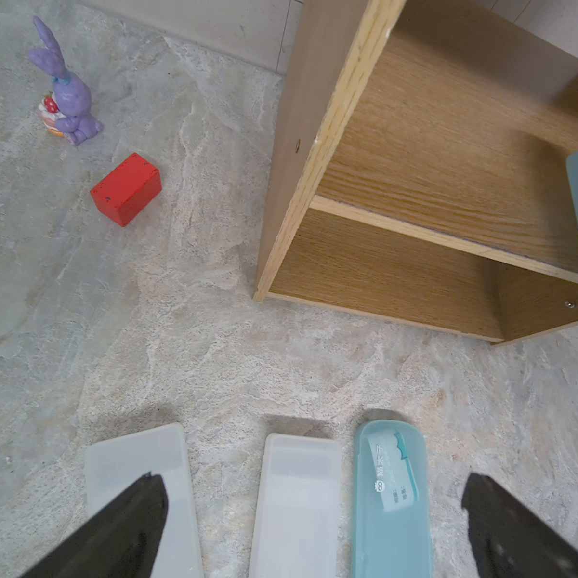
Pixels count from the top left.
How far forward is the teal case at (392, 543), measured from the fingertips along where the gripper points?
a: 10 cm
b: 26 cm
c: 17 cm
a: 10 cm

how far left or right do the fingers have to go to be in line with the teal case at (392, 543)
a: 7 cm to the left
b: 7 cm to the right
b: 7 cm to the right

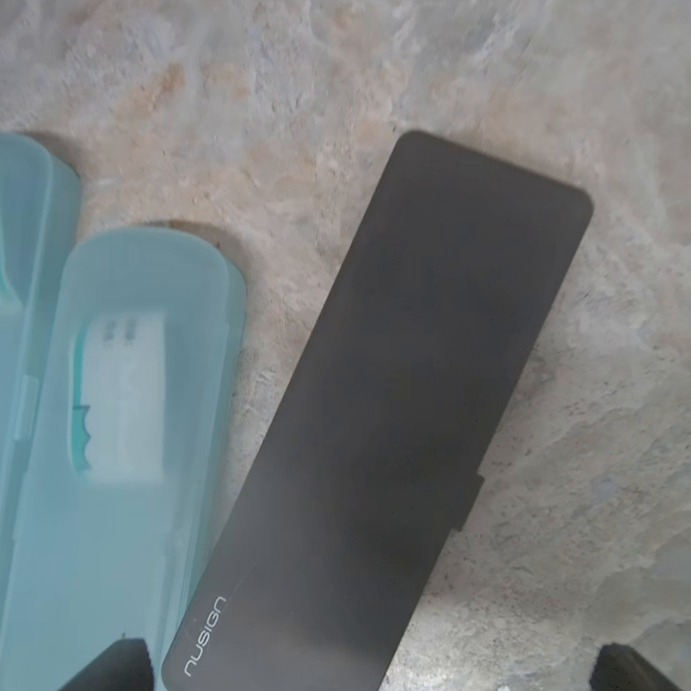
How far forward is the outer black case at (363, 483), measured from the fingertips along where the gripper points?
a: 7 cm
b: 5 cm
a: 7 cm

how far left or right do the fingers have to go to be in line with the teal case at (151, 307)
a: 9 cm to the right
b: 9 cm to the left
b: 9 cm to the left

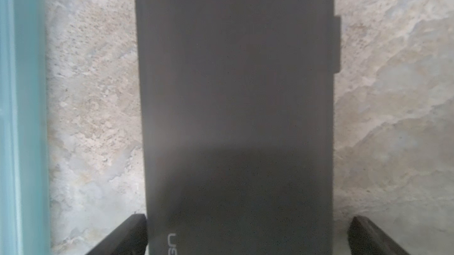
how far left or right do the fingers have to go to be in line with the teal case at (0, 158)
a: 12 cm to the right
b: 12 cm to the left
b: 12 cm to the left

